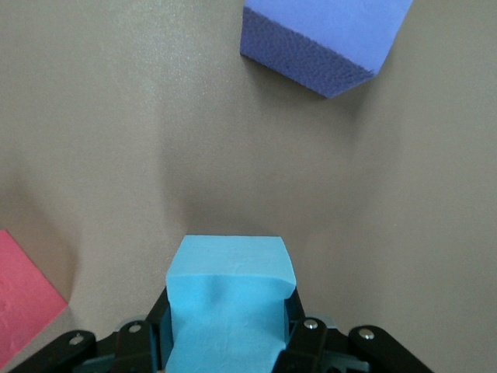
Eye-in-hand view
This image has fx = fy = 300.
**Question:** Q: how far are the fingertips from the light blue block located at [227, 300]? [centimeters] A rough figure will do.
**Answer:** 4 centimeters

